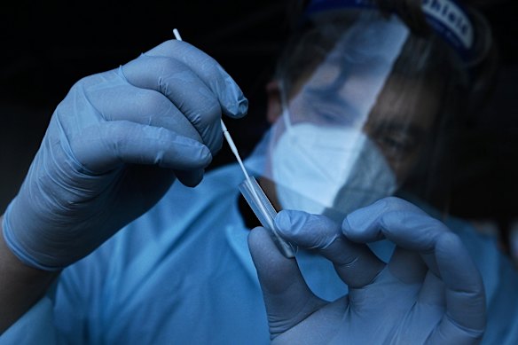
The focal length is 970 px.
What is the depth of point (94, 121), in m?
0.69
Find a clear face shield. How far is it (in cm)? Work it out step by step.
Pixel: (347, 122)
Endpoints: (302, 209), (398, 19)
Apparent size = √((398 - 302)² + (209 - 19)²) = 213 px
True size ≈ 20.8 cm
Distance from the camera = focal length × true size / apparent size = 970 × 20.8 / 213 = 94.7 cm
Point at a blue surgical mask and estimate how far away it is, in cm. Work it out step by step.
Pixel: (328, 169)
Endpoints: (271, 161), (395, 178)
Apparent size = √((395 - 271)² + (178 - 161)²) = 125 px
True size ≈ 11.7 cm
Distance from the camera = focal length × true size / apparent size = 970 × 11.7 / 125 = 90.8 cm
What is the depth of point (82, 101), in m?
0.70
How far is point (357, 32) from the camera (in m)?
1.00
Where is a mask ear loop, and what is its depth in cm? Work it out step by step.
Pixel: (285, 106)
Endpoints: (281, 79), (288, 134)
Apparent size = √((288 - 281)² + (134 - 79)²) = 55 px
True size ≈ 5.5 cm
Distance from the camera = focal length × true size / apparent size = 970 × 5.5 / 55 = 97.0 cm
